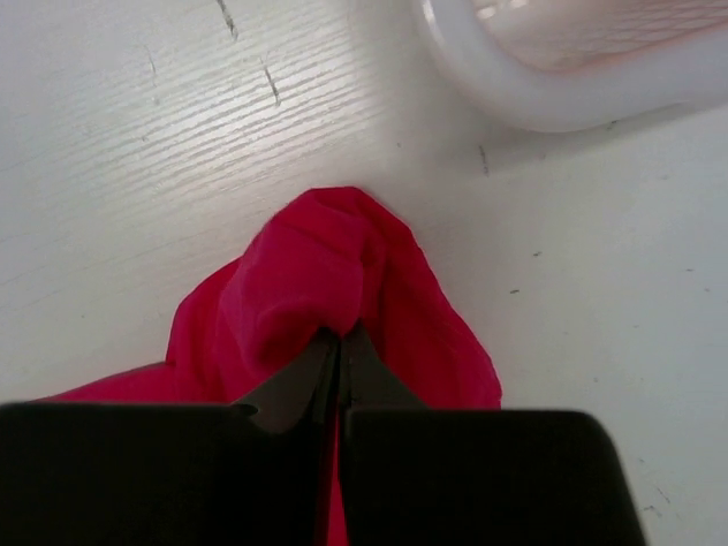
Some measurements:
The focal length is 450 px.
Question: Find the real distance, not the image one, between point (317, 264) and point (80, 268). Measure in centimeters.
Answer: Around 13.0 centimeters.

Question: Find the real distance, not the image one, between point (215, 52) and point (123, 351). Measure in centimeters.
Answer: Around 15.2 centimeters.

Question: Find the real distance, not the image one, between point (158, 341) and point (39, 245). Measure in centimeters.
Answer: Around 7.1 centimeters.

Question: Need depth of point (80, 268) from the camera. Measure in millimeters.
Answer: Its depth is about 216 millimeters.

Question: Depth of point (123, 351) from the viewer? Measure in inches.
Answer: I'd say 9.0 inches.

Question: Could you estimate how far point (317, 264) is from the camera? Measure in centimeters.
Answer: It's 16.6 centimeters away.

